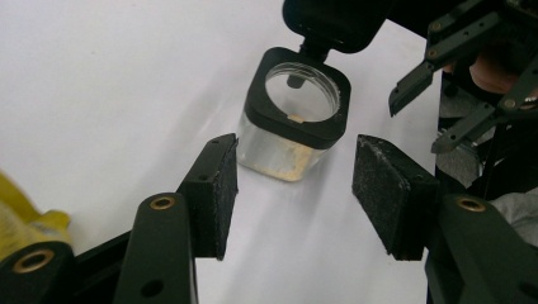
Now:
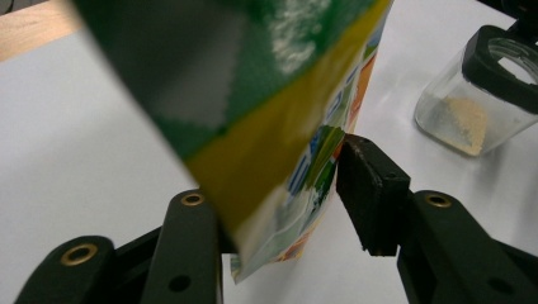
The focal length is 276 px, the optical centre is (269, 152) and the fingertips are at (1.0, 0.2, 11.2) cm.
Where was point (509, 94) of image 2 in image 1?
[290, 134]
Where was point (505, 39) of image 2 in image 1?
[294, 62]
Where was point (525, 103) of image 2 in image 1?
[305, 141]
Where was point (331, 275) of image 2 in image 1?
out of view
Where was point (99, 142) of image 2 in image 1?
out of view
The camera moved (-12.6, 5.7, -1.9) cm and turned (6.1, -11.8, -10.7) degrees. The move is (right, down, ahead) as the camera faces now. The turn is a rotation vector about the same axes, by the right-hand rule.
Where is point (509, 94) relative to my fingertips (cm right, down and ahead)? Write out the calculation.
Match in image 1: (290, 134)
Lens distortion: small
With the camera's turn undone = (290, 134) rotated by (-6.1, 11.8, 10.7) degrees = (349, 173)
Parallax in x = 349 − 509 = -160 px
Pixels from centre = 349 − 269 = 80 px
Depth = (focal length × move right − pixels from centre × move ahead) ÷ parallax = (276 × (-12.6) − 80 × (-1.9)) ÷ (-160) = (-3477.6 − (-152)) ÷ (-160) = -3325.6 ÷ (-160) = 20.8 cm
Right of the camera ≈ 18.3 cm
Down from the camera ≈ -4.4 cm
Offset = (right, down, depth) − fingertips = (18.3, -4.4, 20.8) − (1.0, 0.2, 11.2) = (17.3, -4.6, 9.6) cm
Between the fingers? no
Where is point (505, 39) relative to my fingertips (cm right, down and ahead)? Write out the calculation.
Match in image 1: (294, 62)
Lens distortion: small
With the camera's turn undone = (294, 62) rotated by (-6.1, 11.8, 10.7) degrees = (366, 102)
Parallax in x = 366 − 505 = -139 px
Pixels from centre = 366 − 269 = 97 px
Depth = (focal length × move right − pixels from centre × move ahead) ÷ parallax = (276 × (-12.6) − 97 × (-1.9)) ÷ (-139) = (-3477.6 − (-184.3)) ÷ (-139) = -3293.3 ÷ (-139) = 23.7 cm
Right of the camera ≈ 20.5 cm
Down from the camera ≈ -9.8 cm
Offset = (right, down, depth) − fingertips = (20.5, -9.8, 23.7) − (1.0, 0.2, 11.2) = (19.5, -10.0, 12.5) cm
Between the fingers? no
